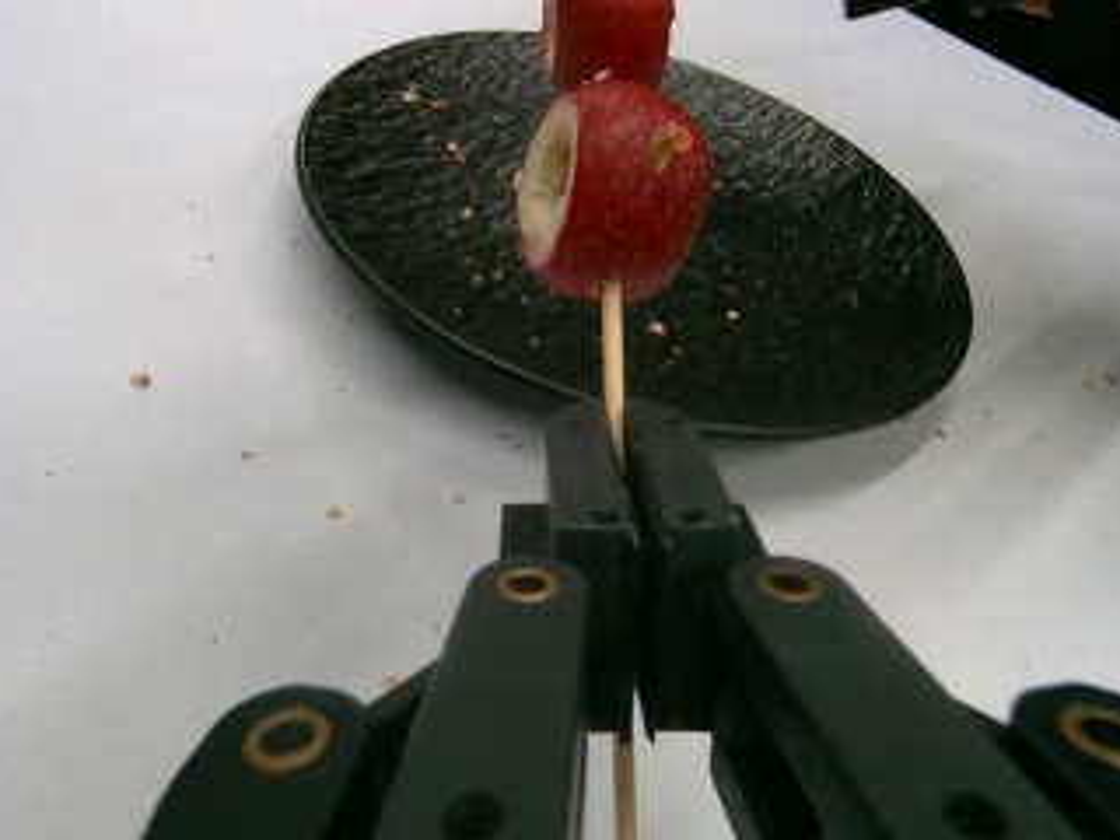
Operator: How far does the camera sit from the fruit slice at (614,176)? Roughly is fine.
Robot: Approx. 10 cm.
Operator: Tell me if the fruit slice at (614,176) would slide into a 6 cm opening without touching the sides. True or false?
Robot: True.
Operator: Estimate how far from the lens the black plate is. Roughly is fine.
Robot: Approx. 21 cm.
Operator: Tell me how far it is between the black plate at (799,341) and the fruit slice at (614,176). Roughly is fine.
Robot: Approx. 14 cm.
